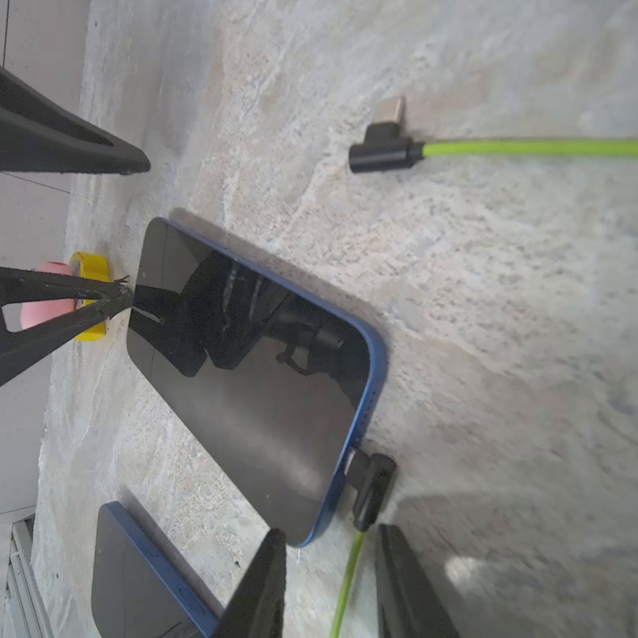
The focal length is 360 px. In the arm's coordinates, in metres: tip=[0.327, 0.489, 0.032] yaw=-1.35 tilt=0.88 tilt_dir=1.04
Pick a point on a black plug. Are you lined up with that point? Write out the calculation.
Black plug: pixel (368, 485)
Going straight down, the gripper lands at: (349, 545)
Error right in the image ~ 0.003 m
Error up in the image ~ 0.014 m
Image right, in the arm's axes = (cos(yaw), sin(yaw)) = (cos(-1.35), sin(-1.35)) = (0.219, -0.976)
Image up, in the arm's axes = (-sin(yaw), cos(yaw)) = (0.976, 0.219)
Move = error right * image right + error up * image up = 0.003 * (0.219, -0.976) + 0.014 * (0.976, 0.219) = (0.014, 0.000) m
New position = tip + move = (0.327, 0.489) + (0.014, 0.000) = (0.341, 0.489) m
Length of the move = sqrt(0.014**2 + 0.000**2) = 0.014 m
Lined up (within 0.02 m)? 0.014 < 0.02, so yes
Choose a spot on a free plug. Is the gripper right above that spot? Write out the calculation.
Free plug: pixel (382, 150)
Going straight down, the gripper lands at: (349, 545)
Error right in the image ~ 0.012 m
Error up in the image ~ 0.098 m
Image right, in the arm's axes = (cos(yaw), sin(yaw)) = (cos(-1.35), sin(-1.35)) = (0.219, -0.976)
Image up, in the arm's axes = (-sin(yaw), cos(yaw)) = (0.976, 0.219)
Move = error right * image right + error up * image up = 0.012 * (0.219, -0.976) + 0.098 * (0.976, 0.219) = (0.098, 0.010) m
New position = tip + move = (0.327, 0.489) + (0.098, 0.010) = (0.425, 0.499) m
Length of the move = sqrt(0.098**2 + 0.010**2) = 0.099 m
Lined up (within 0.02 m)? 0.099 >= 0.02, so no
